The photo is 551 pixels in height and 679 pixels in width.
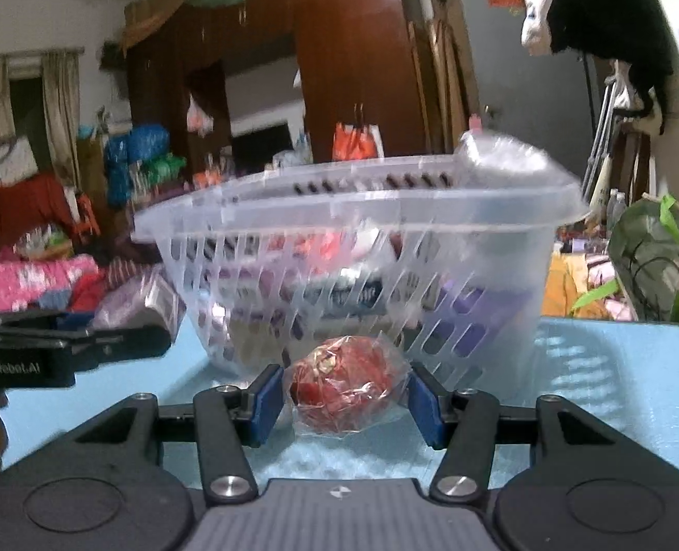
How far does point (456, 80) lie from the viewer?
7.519ft

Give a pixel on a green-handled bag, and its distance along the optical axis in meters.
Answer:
(661, 257), 0.648 meters

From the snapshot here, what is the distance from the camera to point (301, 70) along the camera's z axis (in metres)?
2.338

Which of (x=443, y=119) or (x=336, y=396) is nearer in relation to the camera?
(x=336, y=396)

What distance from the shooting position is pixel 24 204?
2239 millimetres

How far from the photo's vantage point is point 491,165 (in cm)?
15.7

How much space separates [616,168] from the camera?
4.109ft

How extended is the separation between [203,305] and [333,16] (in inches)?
98.54

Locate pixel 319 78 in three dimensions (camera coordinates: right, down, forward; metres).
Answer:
(-0.134, -1.300, 2.309)

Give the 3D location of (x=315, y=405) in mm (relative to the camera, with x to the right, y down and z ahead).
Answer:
(-8, 41, 116)

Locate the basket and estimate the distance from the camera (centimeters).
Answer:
(350, 215), 17.3 centimeters

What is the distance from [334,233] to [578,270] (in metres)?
0.903

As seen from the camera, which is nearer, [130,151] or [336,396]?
[336,396]

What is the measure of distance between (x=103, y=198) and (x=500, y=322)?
372.4 centimetres

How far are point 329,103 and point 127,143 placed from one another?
1837 millimetres

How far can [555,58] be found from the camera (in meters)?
1.899

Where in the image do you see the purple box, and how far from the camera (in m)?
(138,303), 0.196 m

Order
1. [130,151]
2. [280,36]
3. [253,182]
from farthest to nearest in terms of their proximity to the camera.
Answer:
[130,151]
[280,36]
[253,182]

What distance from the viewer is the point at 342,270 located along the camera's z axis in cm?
20.0

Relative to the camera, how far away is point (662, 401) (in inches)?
6.52
